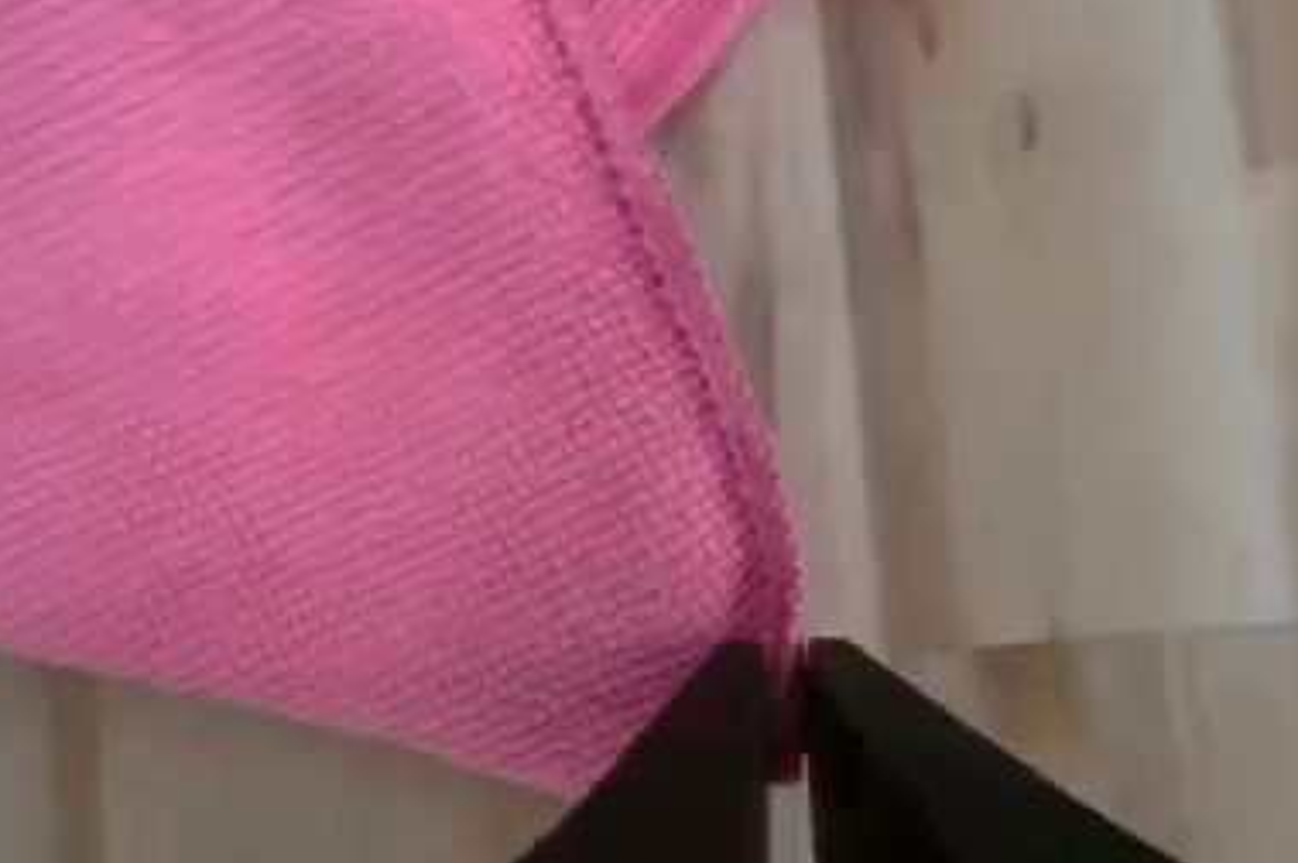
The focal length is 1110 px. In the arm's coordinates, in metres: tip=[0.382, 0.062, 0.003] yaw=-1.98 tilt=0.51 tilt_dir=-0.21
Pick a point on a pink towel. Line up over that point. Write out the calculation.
Pink towel: pixel (148, 337)
Where the gripper would land: (797, 683)
Gap right in the picture ≈ -0.066 m
Gap up in the picture ≈ 0.036 m
Picture right, in the arm's axes = (cos(yaw), sin(yaw)) = (cos(-1.98), sin(-1.98)) = (-0.398, -0.917)
Picture up, in the arm's axes = (-sin(yaw), cos(yaw)) = (0.917, -0.398)
Move = gap right · picture right + gap up · picture up = -0.066 · (-0.398, -0.917) + 0.036 · (0.917, -0.398) = (0.059, 0.046) m
New position = tip + move = (0.382, 0.062) + (0.059, 0.046) = (0.441, 0.108) m
Distance to move = √(0.059² + 0.046²) = 0.075 m
Lined up to begin with (within 0.02 m)? 0.075 ≥ 0.02, so no
